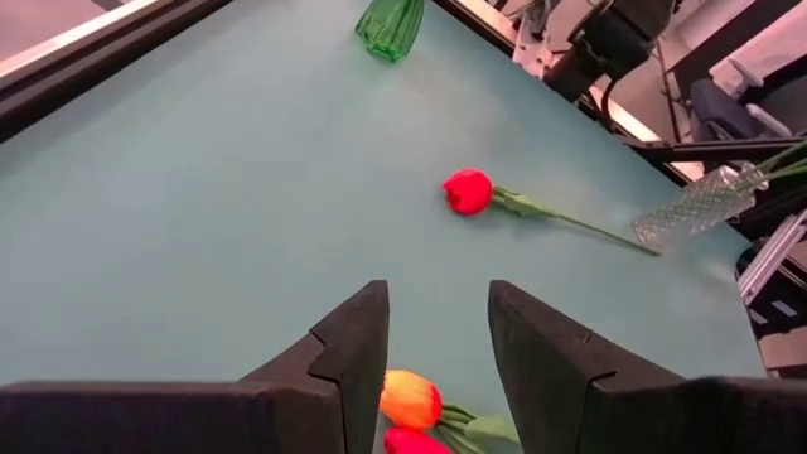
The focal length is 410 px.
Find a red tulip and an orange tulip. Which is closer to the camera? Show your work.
Red tulip: at (469, 187), depth ≈ 37.5 cm
Orange tulip: at (410, 396), depth ≈ 23.8 cm
Comparison: 23.8 < 37.5
Closer to the camera: orange tulip
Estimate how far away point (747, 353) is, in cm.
50.1
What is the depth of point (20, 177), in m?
0.227
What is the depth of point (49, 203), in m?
0.228
